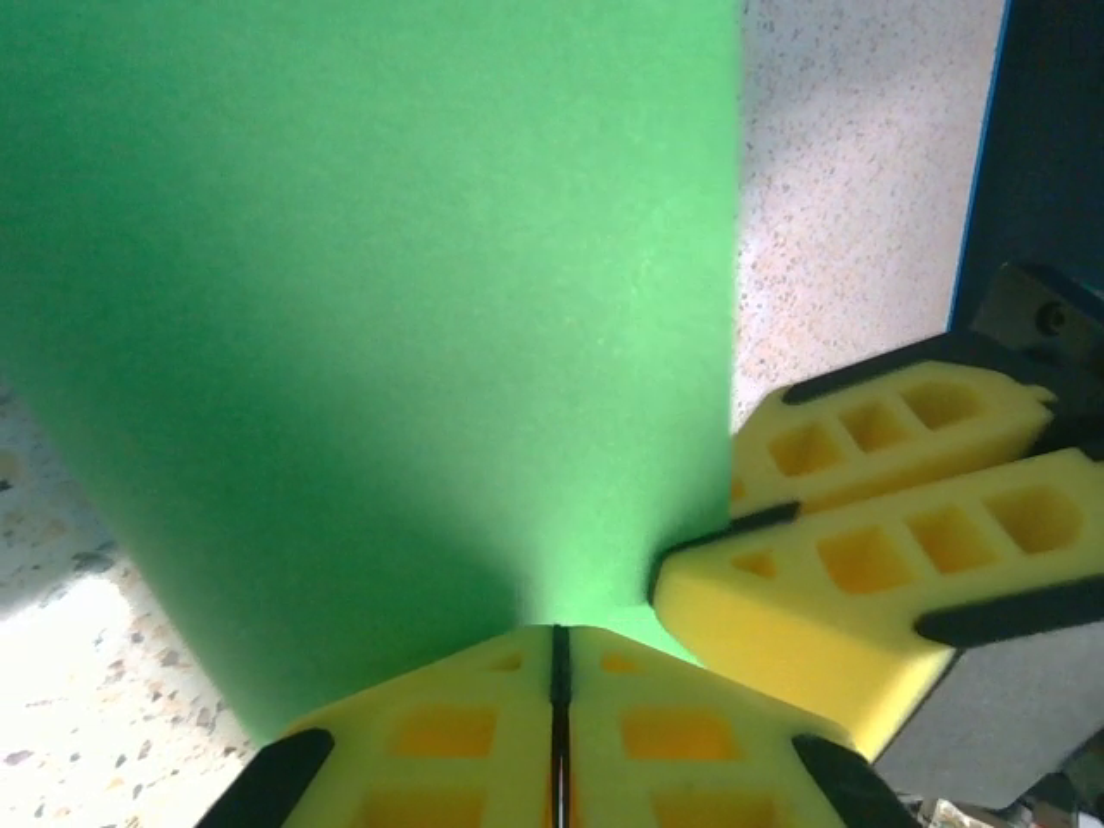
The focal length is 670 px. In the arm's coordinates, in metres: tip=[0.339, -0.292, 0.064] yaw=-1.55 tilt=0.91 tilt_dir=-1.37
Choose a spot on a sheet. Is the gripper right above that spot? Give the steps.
Sheet: pixel (380, 311)
Going straight down, the gripper lands at: (339, 539)
Error right in the picture ≈ -0.017 m (as if seen from straight overhead; perspective puts the point's pixel right of the landing spot)
Error up in the picture ≈ 0.050 m
Picture right, in the arm's axes = (cos(yaw), sin(yaw)) = (cos(-1.55), sin(-1.55)) = (0.021, -1.000)
Picture up, in the arm's axes = (-sin(yaw), cos(yaw)) = (1.000, 0.021)
Move = error right · picture right + error up · picture up = -0.017 · (0.021, -1.000) + 0.050 · (1.000, 0.021) = (0.050, 0.018) m
New position = tip + move = (0.339, -0.292) + (0.050, 0.018) = (0.389, -0.274) m
Distance to move = √(0.050² + 0.018²) = 0.053 m
Lined up (within 0.02 m)? 0.053 ≥ 0.02, so no
